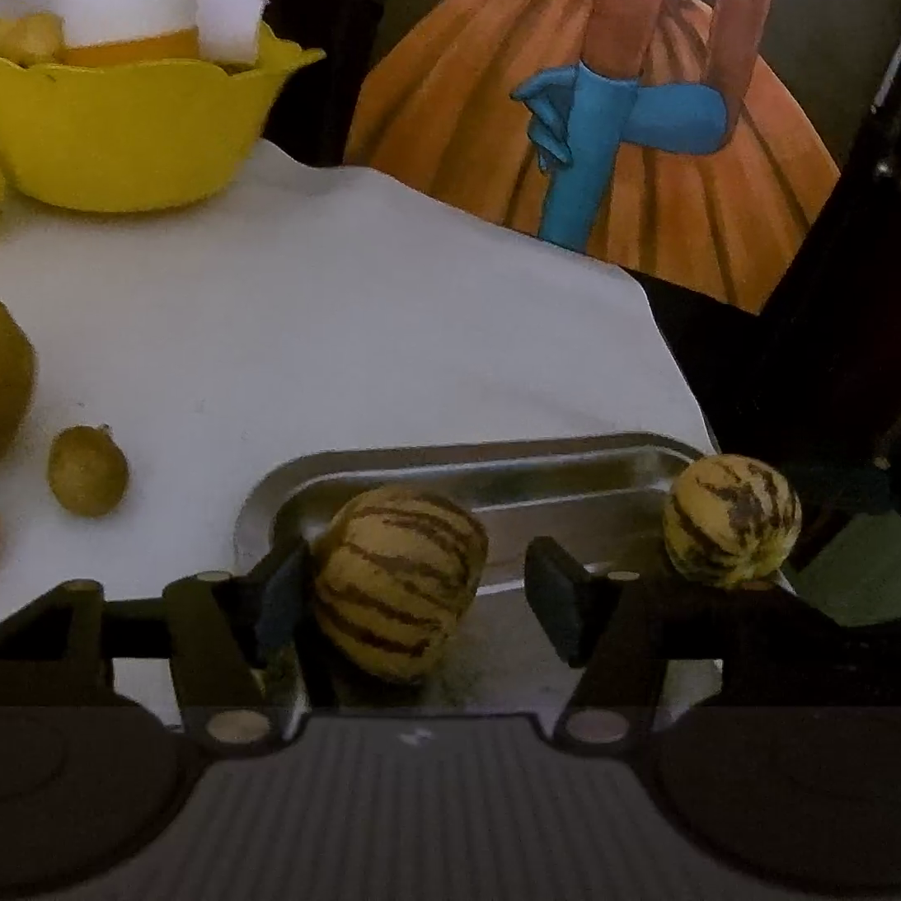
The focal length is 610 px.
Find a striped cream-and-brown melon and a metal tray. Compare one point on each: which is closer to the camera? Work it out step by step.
Striped cream-and-brown melon: pixel (401, 560), depth ≈ 14.3 cm
Metal tray: pixel (593, 493), depth ≈ 24.3 cm
Comparison: 14.3 < 24.3
Closer to the camera: striped cream-and-brown melon
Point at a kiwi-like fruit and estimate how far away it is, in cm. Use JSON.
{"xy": [89, 467], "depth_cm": 16.3}
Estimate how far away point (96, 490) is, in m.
0.164
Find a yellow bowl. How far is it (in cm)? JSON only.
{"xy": [157, 132], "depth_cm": 26.4}
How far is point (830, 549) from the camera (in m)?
0.690
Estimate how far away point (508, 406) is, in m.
0.282
